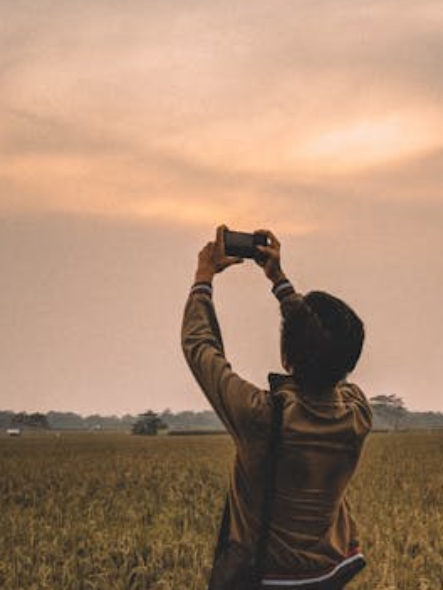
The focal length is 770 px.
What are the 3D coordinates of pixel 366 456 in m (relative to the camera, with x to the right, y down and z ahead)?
(6.62, 7.43, 34.46)

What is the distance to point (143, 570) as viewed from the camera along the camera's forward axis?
27.6ft

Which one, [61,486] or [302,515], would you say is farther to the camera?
[61,486]

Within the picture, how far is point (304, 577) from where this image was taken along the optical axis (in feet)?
8.78

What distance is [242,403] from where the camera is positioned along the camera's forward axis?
2.58 meters

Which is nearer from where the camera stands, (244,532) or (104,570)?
(244,532)

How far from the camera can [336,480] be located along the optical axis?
267 centimetres

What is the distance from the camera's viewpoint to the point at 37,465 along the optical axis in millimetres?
32305

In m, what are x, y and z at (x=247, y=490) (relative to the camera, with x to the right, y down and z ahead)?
(0.09, 0.69, 2.67)

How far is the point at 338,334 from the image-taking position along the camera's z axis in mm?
2625

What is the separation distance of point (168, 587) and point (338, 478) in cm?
503

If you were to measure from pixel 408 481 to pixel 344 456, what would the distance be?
1899cm

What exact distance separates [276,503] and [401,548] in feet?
27.2

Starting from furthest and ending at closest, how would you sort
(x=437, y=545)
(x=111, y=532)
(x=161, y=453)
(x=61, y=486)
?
(x=161, y=453)
(x=61, y=486)
(x=111, y=532)
(x=437, y=545)

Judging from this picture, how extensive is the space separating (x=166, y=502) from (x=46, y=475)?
10.4 meters

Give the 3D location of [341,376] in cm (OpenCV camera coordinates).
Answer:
(42, 29, 267)

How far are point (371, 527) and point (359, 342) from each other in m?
9.87

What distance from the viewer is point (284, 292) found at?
9.82 feet

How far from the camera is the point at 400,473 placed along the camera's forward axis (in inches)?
921

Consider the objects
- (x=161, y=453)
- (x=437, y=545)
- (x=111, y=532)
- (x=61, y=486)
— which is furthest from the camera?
(x=161, y=453)

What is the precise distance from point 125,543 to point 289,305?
8457 mm

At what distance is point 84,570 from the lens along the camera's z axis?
8.75m

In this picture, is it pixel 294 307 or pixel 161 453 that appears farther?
pixel 161 453
